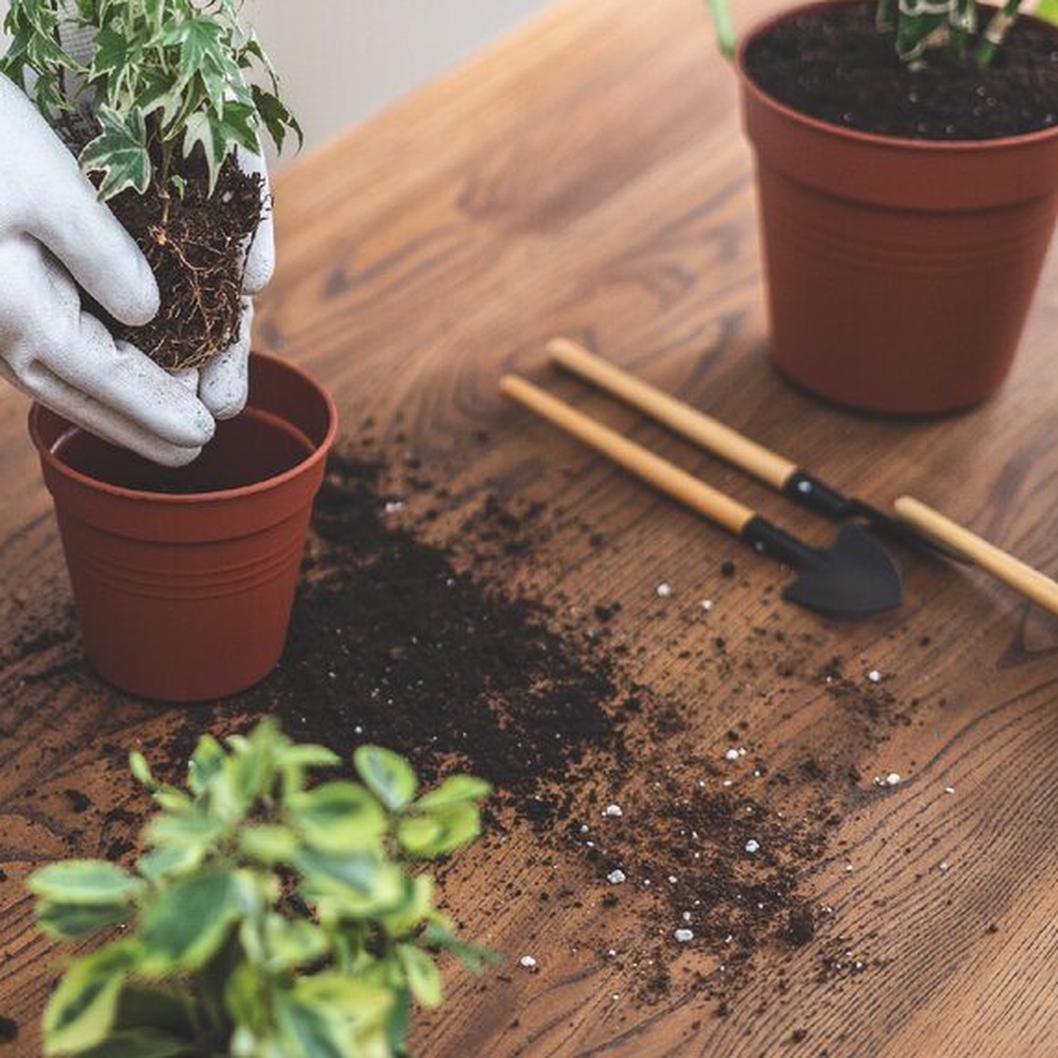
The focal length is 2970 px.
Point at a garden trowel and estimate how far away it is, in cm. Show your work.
Pixel: (811, 567)
Endpoints: (501, 381), (894, 602)
Size in pixels = √((894 − 501)² + (602 − 381)²) = 451 px
Actual size ≈ 17.4 cm
Depth = focal length × actual size ÷ size in pixels = 2970 × 17.4 ÷ 451 = 114.6 cm
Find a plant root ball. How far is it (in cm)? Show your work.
Pixel: (192, 259)
Endpoints: (180, 370), (204, 161)
Size in pixels = √((204 − 180)² + (370 − 161)²) = 210 px
Actual size ≈ 7.7 cm
Depth = focal length × actual size ÷ size in pixels = 2970 × 7.7 ÷ 210 = 108.9 cm
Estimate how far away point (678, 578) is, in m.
1.149
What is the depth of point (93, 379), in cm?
107.7
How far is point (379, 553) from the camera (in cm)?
116.1
